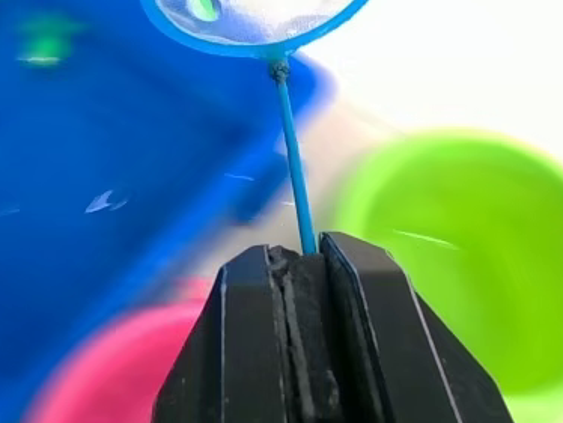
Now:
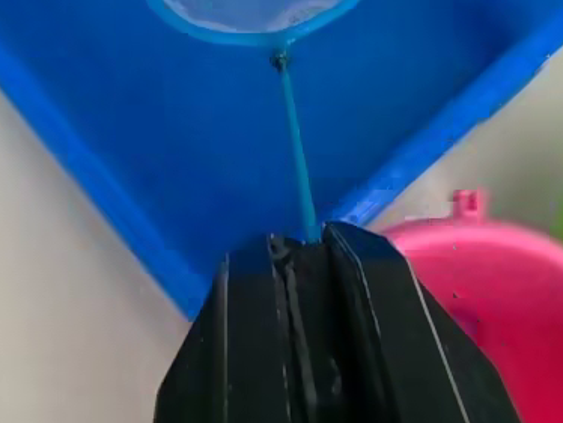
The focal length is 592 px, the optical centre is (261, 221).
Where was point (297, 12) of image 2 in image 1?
moved
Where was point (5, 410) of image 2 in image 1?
out of view
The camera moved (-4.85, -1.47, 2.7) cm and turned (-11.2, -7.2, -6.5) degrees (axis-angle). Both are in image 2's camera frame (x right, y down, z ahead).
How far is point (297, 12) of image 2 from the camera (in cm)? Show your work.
Match in image 1: it moved, so can't triangulate
Depth ≈ 19.0 cm
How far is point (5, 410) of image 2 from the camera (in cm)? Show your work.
Match in image 1: out of view, so can't triangulate
Depth ≈ 23.1 cm
